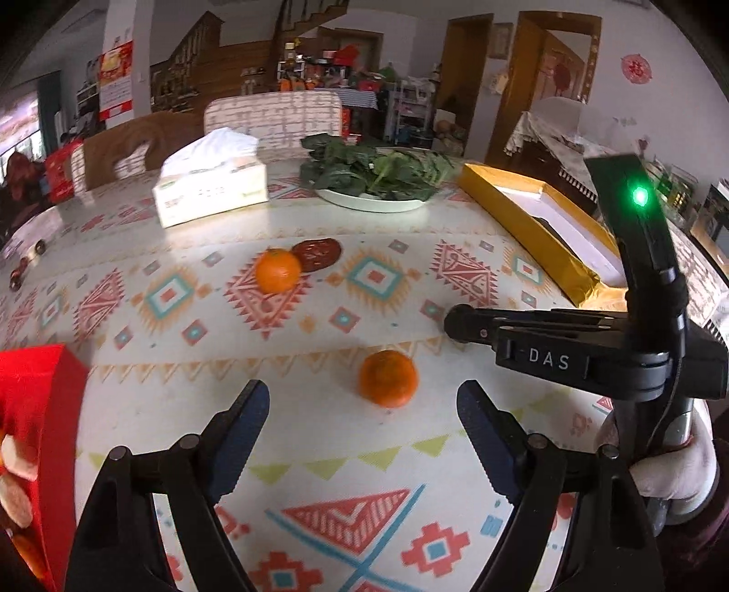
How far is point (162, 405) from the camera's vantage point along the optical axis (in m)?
0.14

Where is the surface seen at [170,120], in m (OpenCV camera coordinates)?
(-0.553, -0.536, 0.523)

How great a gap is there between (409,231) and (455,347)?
159mm

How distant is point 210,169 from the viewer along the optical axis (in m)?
0.27

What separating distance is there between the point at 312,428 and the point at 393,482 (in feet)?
0.18

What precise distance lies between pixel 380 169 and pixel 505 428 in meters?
0.31

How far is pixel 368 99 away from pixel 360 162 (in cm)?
264.1

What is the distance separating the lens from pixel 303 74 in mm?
1932

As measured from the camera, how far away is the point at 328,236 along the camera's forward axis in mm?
282

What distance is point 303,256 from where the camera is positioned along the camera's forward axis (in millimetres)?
221

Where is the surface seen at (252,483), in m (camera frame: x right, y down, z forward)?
(-0.059, 0.094, 0.119)

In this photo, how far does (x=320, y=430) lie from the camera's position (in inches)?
5.77

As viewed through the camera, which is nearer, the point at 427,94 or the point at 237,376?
the point at 237,376

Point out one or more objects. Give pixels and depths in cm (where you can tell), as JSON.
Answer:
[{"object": "dark red date", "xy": [316, 254], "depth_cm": 22.5}, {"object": "red box", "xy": [41, 437]}]

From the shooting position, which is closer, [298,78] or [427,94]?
[298,78]

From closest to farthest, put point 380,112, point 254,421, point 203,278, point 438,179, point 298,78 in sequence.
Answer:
1. point 254,421
2. point 203,278
3. point 438,179
4. point 298,78
5. point 380,112

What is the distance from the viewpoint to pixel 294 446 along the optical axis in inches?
5.43

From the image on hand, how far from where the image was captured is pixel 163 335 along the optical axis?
174mm
